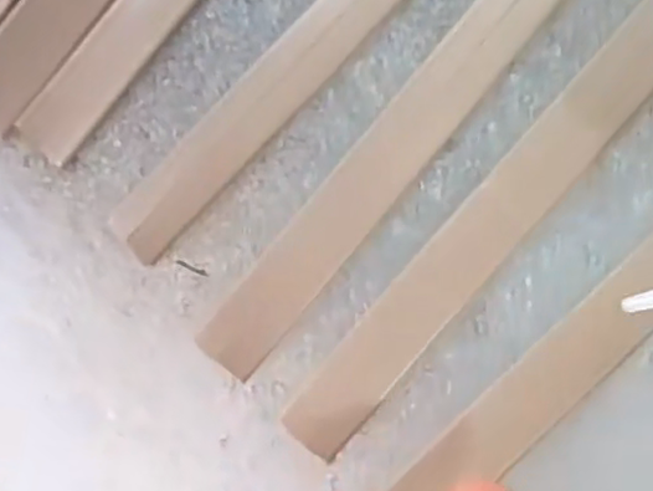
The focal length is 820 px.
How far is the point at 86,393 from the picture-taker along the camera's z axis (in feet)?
0.632

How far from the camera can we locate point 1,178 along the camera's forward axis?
0.644 feet

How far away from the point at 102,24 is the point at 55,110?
0.023 metres

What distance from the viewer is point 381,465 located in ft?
0.601

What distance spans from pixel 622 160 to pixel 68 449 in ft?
0.467

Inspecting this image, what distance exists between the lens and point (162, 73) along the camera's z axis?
194 mm

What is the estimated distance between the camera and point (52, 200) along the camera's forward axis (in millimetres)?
195

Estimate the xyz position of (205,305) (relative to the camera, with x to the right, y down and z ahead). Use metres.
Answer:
(-0.027, 0.013, 0.189)

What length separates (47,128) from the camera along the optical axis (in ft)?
0.638

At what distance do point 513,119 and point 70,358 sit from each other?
0.116 metres

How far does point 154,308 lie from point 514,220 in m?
0.084

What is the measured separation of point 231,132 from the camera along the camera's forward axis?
0.624 ft

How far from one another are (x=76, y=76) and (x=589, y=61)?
11.8cm

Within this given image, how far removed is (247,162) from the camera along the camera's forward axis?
190 millimetres

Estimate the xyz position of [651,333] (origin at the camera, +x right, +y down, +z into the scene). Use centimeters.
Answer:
(7.2, 1.9, 17.9)

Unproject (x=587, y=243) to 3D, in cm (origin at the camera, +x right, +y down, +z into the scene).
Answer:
(5.9, -0.1, 18.2)

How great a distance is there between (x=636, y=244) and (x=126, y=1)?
0.427 ft

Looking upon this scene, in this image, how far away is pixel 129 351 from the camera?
0.192 m
